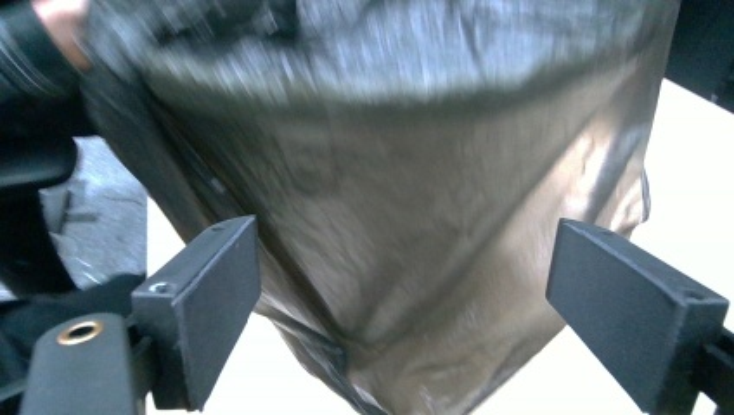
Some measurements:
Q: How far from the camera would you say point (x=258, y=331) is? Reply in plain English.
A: Point (x=258, y=331) lies at roughly 26.0 cm from the camera.
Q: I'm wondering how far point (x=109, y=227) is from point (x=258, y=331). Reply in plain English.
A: Measured in 3D, the distance from point (x=258, y=331) to point (x=109, y=227) is 121.2 cm.
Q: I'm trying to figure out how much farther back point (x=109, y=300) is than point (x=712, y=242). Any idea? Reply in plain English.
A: Behind point (x=712, y=242), at a greater camera distance, sits point (x=109, y=300), by 9.0 cm.
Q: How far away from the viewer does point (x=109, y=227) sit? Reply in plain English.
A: The range from the camera to point (x=109, y=227) is 120.8 cm.
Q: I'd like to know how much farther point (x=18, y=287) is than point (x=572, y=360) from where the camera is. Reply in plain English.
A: The range offset of point (x=18, y=287) beyond point (x=572, y=360) is 24.2 cm.
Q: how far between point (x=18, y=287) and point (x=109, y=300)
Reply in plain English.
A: Point (x=109, y=300) lies at a distance from point (x=18, y=287) of about 21.0 cm.
